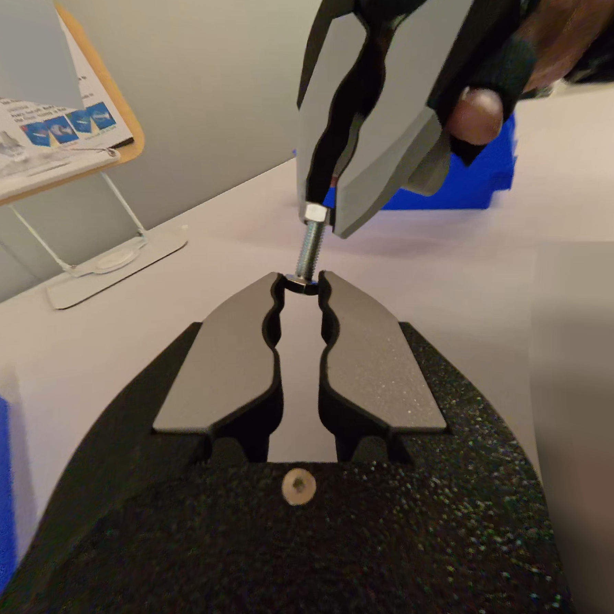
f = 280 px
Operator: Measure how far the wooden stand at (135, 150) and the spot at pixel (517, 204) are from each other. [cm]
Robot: 61.9 cm.
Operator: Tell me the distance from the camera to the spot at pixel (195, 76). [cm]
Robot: 60.0 cm.
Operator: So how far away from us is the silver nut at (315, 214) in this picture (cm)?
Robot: 12.2 cm.
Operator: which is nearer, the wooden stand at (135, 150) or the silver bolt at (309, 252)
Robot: The silver bolt.
